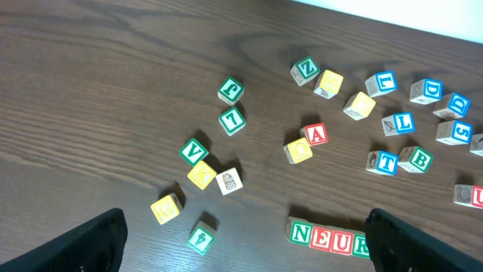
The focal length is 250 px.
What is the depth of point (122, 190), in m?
0.363
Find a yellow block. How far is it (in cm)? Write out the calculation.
Position in the image: (201, 174)
Endpoints: (194, 183), (209, 166)
Size in the image = sqrt((209 - 194)^2 + (183 - 166)^2) = 23 px
Actual size ≈ 3.1 cm
Distance = focal length * actual size / size in the image = 250 * 3.1 / 23 = 33.7 cm
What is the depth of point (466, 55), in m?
0.426
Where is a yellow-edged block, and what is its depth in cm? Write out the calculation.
Position in the image: (167, 208)
Endpoints: (161, 198), (172, 218)
Size in the image = sqrt((172 - 161)^2 + (218 - 198)^2) = 23 px
Actual size ≈ 3.1 cm
Distance = focal length * actual size / size in the image = 250 * 3.1 / 23 = 33.7 cm
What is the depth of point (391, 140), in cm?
39.8
